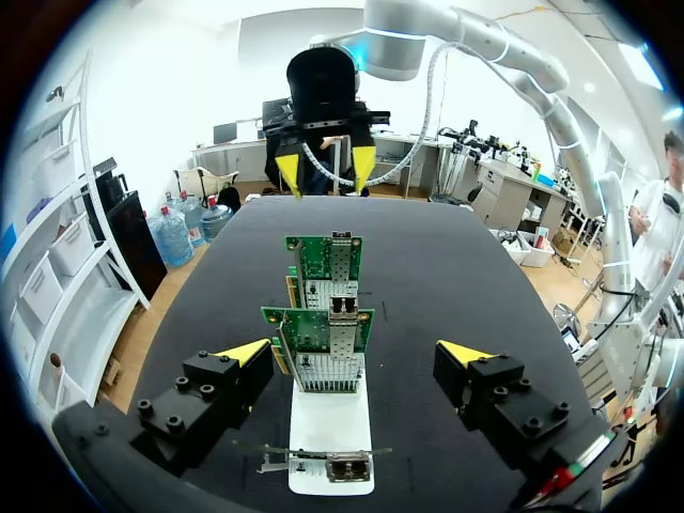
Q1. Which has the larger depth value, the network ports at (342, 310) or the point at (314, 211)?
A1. The point at (314, 211)

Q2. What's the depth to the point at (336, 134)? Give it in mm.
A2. About 213 mm

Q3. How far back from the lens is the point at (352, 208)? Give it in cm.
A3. About 57.0 cm

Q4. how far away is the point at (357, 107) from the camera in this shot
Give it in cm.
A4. About 20.0 cm

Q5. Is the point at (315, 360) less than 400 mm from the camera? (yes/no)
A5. Yes

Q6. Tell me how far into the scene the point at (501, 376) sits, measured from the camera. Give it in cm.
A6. About 6.2 cm

